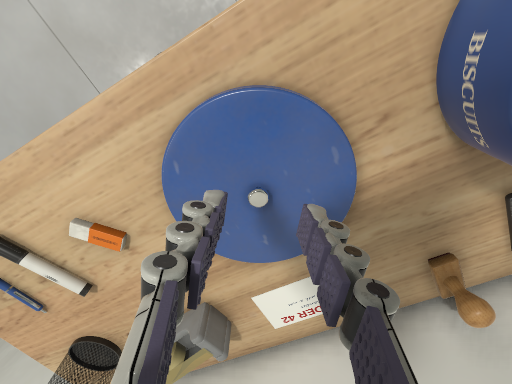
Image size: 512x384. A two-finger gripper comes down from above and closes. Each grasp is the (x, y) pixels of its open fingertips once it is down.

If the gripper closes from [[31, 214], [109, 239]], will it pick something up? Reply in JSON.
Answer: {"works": false, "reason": "finger_hits_object"}

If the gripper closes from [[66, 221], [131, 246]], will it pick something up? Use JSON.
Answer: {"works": true}

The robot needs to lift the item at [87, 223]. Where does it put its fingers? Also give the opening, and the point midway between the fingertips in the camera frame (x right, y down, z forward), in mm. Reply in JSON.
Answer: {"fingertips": [[98, 246], [102, 218]], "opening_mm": 46, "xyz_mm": [-188, 50, 324]}

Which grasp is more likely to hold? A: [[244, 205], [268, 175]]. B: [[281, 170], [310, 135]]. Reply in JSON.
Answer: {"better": "A", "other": "misses"}

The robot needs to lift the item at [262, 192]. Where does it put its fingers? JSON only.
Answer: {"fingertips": [[236, 192], [279, 193]]}

